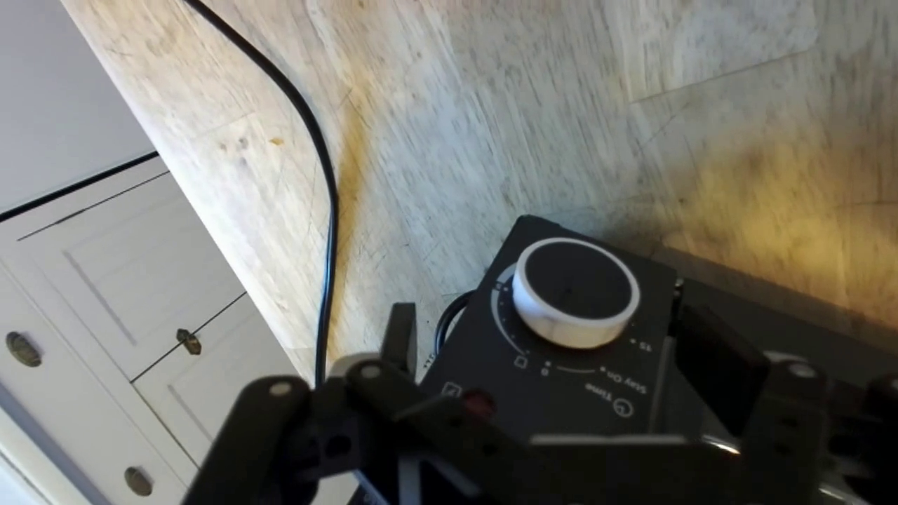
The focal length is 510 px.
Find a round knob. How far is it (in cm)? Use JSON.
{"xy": [575, 288], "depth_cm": 17.9}
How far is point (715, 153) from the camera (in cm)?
21.3
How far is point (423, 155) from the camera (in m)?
0.273
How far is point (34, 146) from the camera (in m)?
1.096
